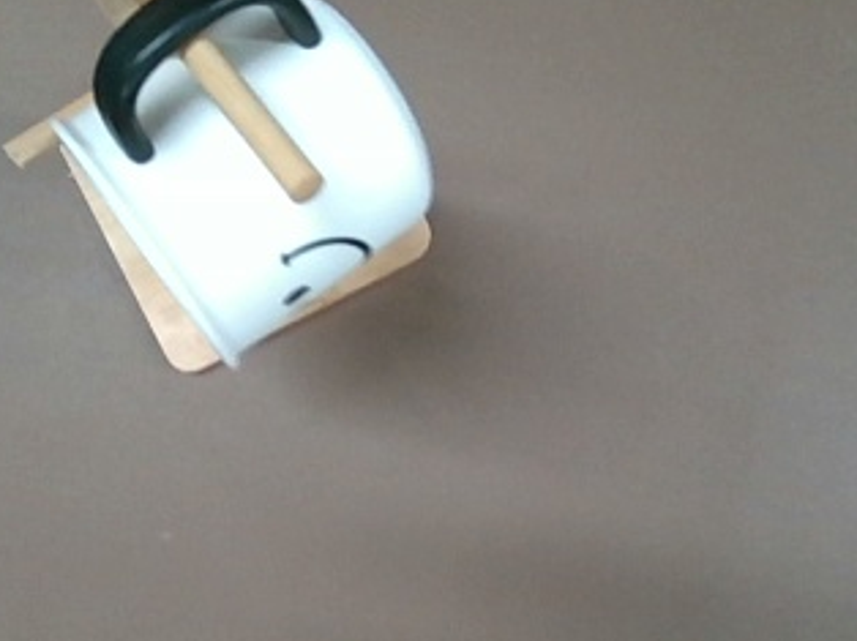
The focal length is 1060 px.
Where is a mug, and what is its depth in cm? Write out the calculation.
Position in the image: (241, 255)
Edge pixels: (144, 6), (349, 272)
Size in pixels = √((349 − 144)² + (272 − 6)²) = 336 px
Physical size ≈ 9.9 cm
Depth = focal length × physical size ÷ size in pixels = 1060 × 9.9 ÷ 336 = 31.2 cm
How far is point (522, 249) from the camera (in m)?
0.592
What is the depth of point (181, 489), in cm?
59.1
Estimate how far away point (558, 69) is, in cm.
59.2
